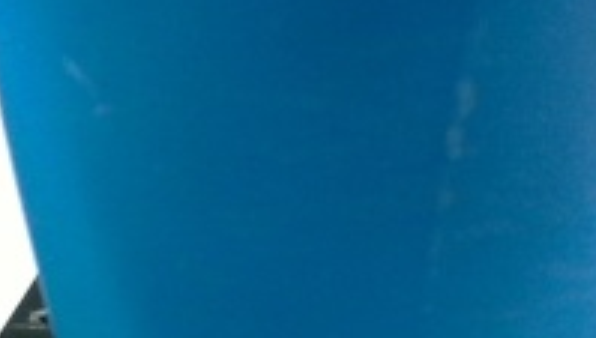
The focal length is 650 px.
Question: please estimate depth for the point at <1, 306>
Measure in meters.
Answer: 0.217 m

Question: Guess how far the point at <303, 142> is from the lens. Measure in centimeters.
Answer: 3.9 cm

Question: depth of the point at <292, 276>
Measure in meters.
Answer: 0.044 m

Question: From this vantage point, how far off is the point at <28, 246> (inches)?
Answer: 9.6 in

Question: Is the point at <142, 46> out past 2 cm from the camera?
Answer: yes

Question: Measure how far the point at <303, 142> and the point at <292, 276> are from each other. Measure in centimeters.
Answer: 1.0 cm

